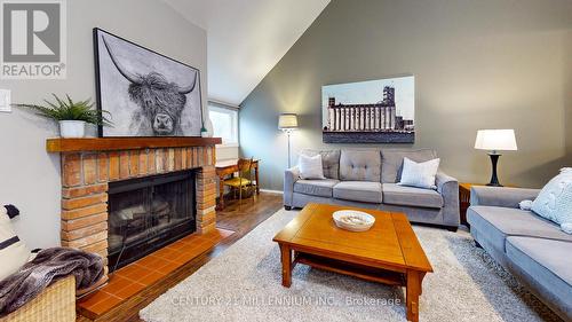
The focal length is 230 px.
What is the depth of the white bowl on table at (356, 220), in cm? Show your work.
Edge pixels: (331, 216), (374, 222)
Real size: about 34.1 cm
Apparent size = sqrt((374 - 331)^2 + (222 - 216)^2) = 43 px
Depth = focal length * real size / apparent size = 230 * 34.1 / 43 = 182.4 cm
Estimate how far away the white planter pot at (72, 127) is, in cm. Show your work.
Edge pixels: (59, 129), (85, 129)
Real size: about 16.9 cm
Apparent size = 85 - 59 = 26 px
Depth = focal length * real size / apparent size = 230 * 16.9 / 26 = 149.5 cm
